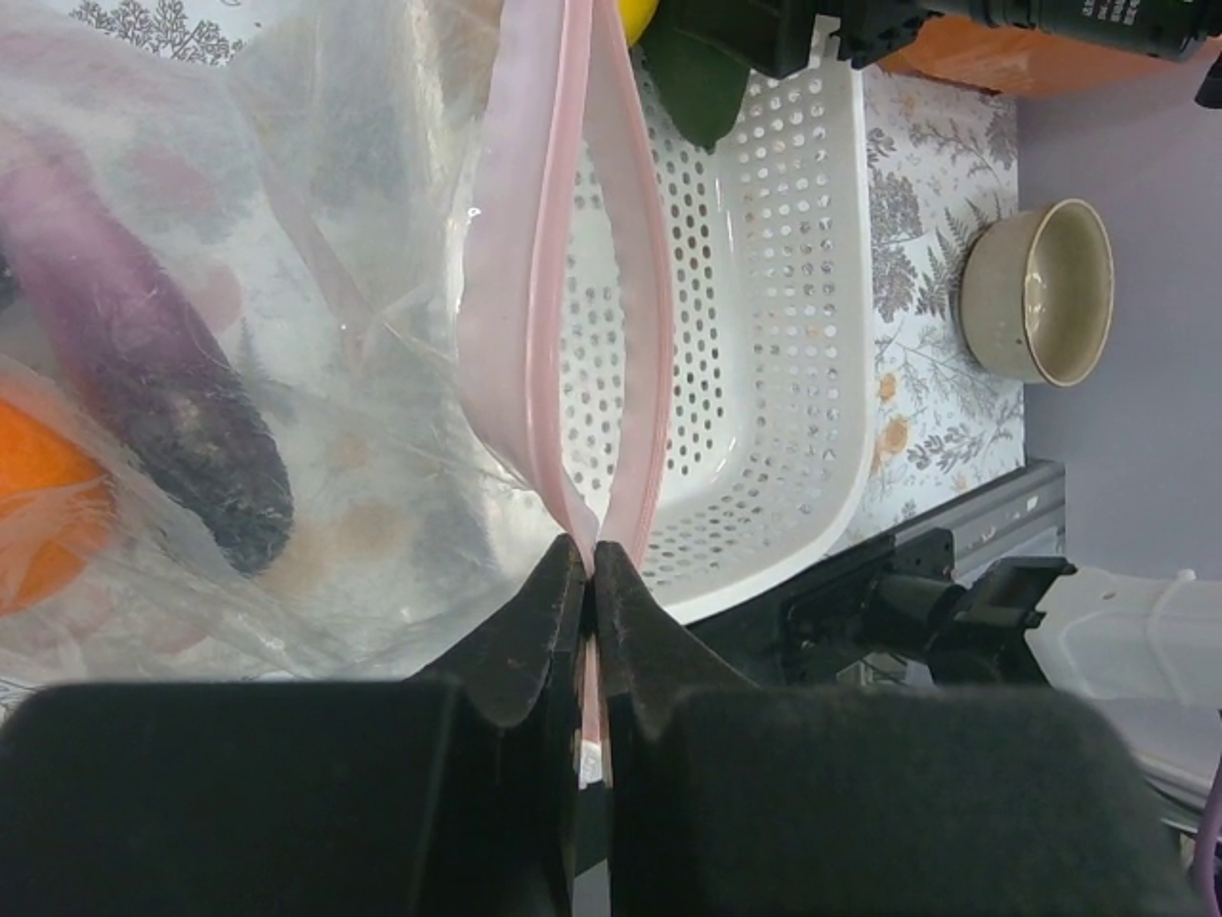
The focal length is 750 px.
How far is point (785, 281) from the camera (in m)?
0.429
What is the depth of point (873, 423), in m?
0.411
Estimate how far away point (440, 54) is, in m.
0.314
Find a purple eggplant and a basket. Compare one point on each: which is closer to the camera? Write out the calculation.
Purple eggplant: pixel (142, 358), depth ≈ 27.8 cm
Basket: pixel (766, 211), depth ≈ 43.0 cm
Comparison: 27.8 < 43.0
Answer: purple eggplant
